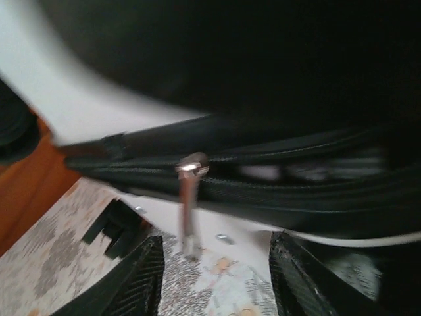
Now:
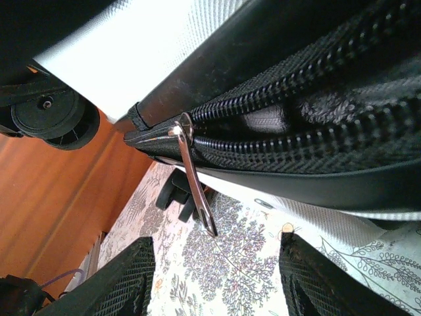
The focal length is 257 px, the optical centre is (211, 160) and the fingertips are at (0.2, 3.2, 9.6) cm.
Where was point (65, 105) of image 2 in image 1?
[8, 116]
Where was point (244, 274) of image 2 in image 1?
[176, 309]
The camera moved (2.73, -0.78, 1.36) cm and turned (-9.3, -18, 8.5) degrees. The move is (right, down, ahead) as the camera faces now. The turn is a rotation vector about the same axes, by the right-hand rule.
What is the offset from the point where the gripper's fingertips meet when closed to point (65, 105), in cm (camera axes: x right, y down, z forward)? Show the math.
Match in image 1: (8, 116)
Lens distortion: small
Corrected for the turn = (8, 116) rotated by (9.3, 18, -8.5) degrees = (106, 104)
Shift in x = 106 - 65 = 41 px
Pixels from centre = 106 - 211 = -105 px
Depth = (focal length * move right - pixels from centre * move ahead) / shift = (257 * 2.73 - (-105) * 1.36) / 41 = (701.61 - (-142.8)) / 41 = 844.41 / 41 = 20.6 cm
Right of the camera = (x - centre x) * depth / focal length = (65 - 211) * 20.6 / 257 = -11.7 cm
Down from the camera = (y - centre y) * depth / focal length = (105 - 160) * 20.6 / 257 = -4.4 cm
Offset = (right, down, depth) - fingertips = (-11.7, -4.4, 20.6) - (0.2, 3.2, 9.6) = (-11.9, -7.6, 11.0) cm
Is that point where the fingertips would close? no
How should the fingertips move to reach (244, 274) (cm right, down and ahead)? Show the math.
Match in image 1: (176, 309)
Lens distortion: small
Corrected for the turn = (176, 309) rotated by (9.3, 18, -8.5) degrees = (275, 257)
Shift in x = 275 - 244 = 31 px
Pixels from centre = 275 - 211 = 64 px
Depth = (focal length * move right - pixels from centre * move ahead) / shift = (257 * 2.73 - 64 * 1.36) / 31 = (701.61 - 87.04) / 31 = 614.57 / 31 = 19.8 cm
Right of the camera = (x - centre x) * depth / focal length = (244 - 211) * 19.8 / 257 = 2.5 cm
Down from the camera = (y - centre y) * depth / focal length = (274 - 160) * 19.8 / 257 = 8.8 cm
Offset = (right, down, depth) - fingertips = (2.5, 8.8, 19.8) - (0.2, 3.2, 9.6) = (2.3, 5.6, 10.2) cm
Is that point where the fingertips would close? no
